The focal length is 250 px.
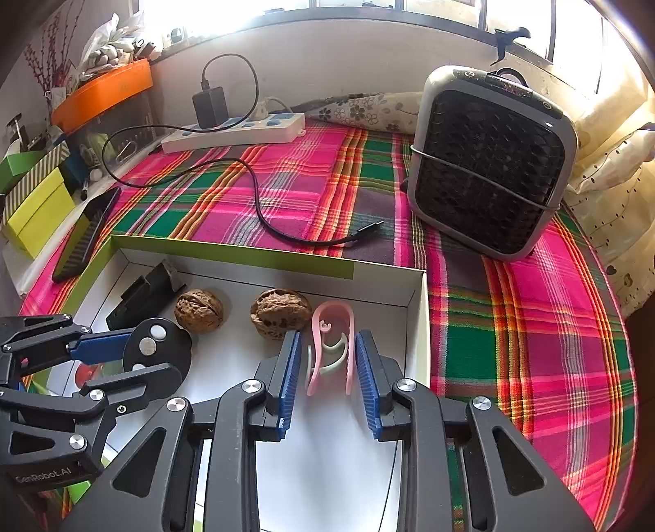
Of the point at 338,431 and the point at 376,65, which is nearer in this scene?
the point at 338,431

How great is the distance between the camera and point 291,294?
0.416 ft

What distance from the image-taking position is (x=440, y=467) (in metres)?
0.043

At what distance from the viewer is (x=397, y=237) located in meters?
0.188

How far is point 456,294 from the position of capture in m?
0.154

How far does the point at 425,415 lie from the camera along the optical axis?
62 millimetres

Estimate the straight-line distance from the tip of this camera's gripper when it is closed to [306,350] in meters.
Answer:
0.013

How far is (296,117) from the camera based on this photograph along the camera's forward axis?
318 mm

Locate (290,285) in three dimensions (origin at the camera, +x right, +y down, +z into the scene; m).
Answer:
(-0.021, 0.006, 0.150)

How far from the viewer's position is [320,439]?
103 millimetres

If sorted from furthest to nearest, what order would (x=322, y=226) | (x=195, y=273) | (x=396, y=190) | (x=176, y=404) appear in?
(x=396, y=190) → (x=322, y=226) → (x=195, y=273) → (x=176, y=404)

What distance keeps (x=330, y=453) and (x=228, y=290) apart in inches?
4.57

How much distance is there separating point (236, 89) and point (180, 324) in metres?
0.457

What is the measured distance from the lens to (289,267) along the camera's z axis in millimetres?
138

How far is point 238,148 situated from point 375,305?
30.0cm

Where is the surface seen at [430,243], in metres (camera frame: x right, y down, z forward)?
(0.082, -0.024, 0.184)

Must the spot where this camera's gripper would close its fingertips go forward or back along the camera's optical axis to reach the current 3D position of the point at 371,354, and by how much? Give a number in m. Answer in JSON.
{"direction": "back", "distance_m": 0.032}

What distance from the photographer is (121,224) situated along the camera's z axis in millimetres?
220

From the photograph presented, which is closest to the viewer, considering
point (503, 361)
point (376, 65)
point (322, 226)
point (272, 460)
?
point (272, 460)

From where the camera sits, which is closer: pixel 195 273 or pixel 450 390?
pixel 450 390

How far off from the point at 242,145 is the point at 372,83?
0.760ft

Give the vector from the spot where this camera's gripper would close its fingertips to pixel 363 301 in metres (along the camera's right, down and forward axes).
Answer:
(0.022, -0.020, 0.020)

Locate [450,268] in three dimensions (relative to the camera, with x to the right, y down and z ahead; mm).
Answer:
(91, -5, 168)

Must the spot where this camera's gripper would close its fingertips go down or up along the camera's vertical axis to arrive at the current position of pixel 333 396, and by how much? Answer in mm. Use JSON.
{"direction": "down", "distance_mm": 25}

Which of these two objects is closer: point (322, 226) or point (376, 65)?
point (322, 226)

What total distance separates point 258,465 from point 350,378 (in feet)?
0.213

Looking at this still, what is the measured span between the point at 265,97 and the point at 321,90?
0.108 m
